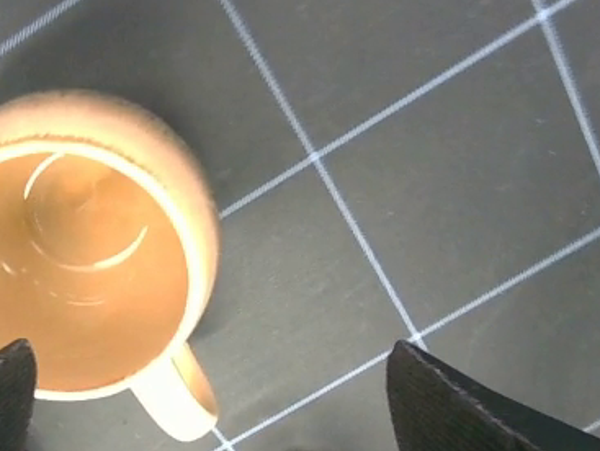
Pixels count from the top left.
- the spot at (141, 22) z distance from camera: 10 inches
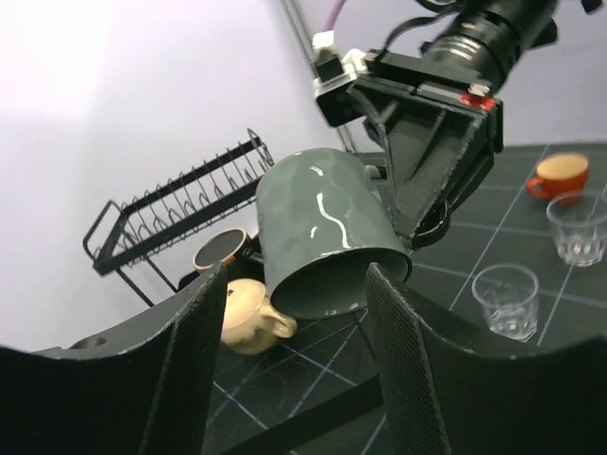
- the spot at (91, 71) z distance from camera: 26 inches
